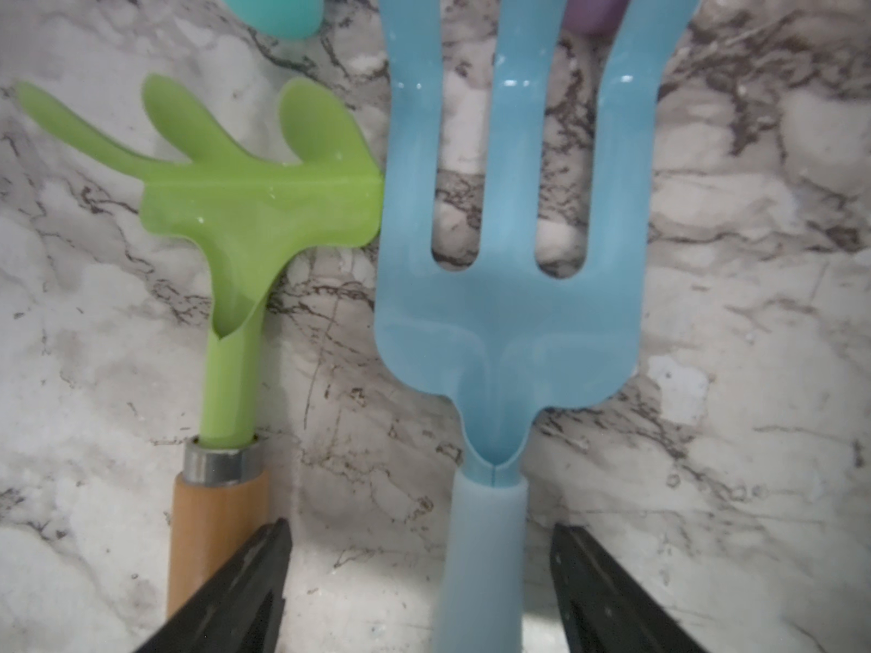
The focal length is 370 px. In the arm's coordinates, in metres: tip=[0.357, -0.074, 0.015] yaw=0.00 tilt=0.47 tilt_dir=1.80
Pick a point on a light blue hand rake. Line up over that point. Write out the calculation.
Light blue hand rake: at (497, 336)
Where the gripper would land: (421, 524)
Offset right in the picture ≈ 0.020 m
Offset up in the picture ≈ 0.050 m
Picture right, in the arm's axes = (cos(yaw), sin(yaw)) = (cos(0.00), sin(0.00)) = (1.000, 0.000)
Picture up, in the arm's axes = (-sin(yaw), cos(yaw)) = (0.000, 1.000)
Move = offset right × picture right + offset up × picture up = 0.020 × (1.000, 0.000) + 0.050 × (0.000, 1.000) = (0.020, 0.050) m
Goal = tip + move = (0.357, -0.074) + (0.020, 0.050) = (0.377, -0.024) m
Distance to move = √(0.020² + 0.050²) = 0.054 m
Lined up already (within 0.02 m)? 0.054 ≥ 0.02, so no
